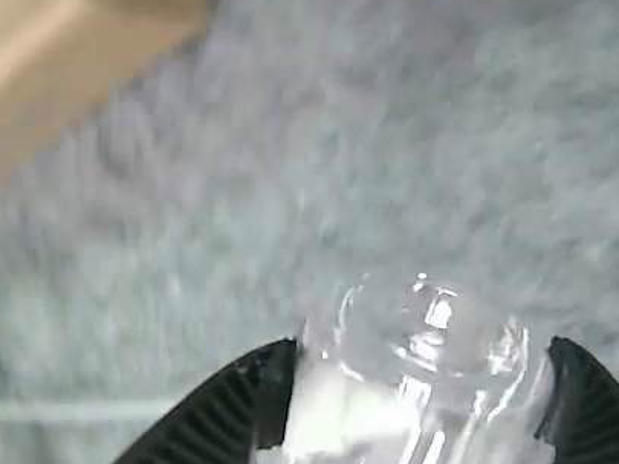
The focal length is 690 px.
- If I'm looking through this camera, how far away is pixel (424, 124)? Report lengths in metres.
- The depth is 0.167 m.
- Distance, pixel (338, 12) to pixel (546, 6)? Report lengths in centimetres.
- Around 4.8 cm.
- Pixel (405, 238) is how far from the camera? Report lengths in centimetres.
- Depth: 17.5 cm.
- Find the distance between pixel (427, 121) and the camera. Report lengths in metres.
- Depth: 0.166 m.
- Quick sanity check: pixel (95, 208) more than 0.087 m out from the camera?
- yes
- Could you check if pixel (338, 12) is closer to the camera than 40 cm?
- yes
